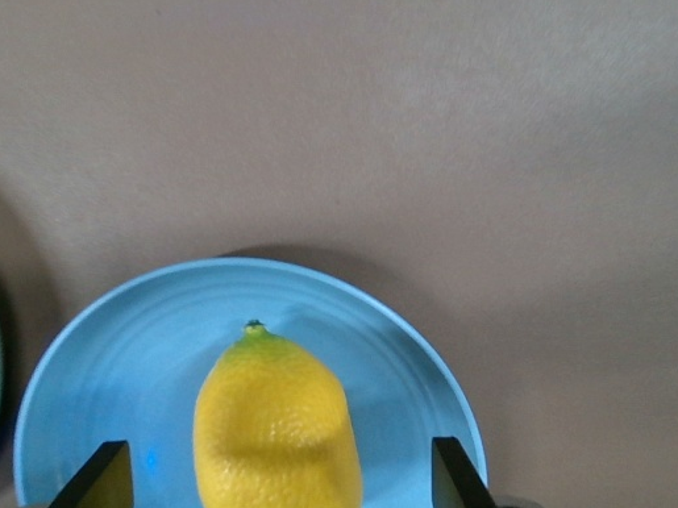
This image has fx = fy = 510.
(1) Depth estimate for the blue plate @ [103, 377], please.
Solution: 21.0 cm
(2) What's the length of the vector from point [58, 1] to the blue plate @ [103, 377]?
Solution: 15.5 cm
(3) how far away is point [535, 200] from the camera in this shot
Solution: 20.7 cm
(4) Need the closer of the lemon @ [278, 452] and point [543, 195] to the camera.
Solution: the lemon @ [278, 452]
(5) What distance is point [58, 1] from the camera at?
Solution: 20.0 cm
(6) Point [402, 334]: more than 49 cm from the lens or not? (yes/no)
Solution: no
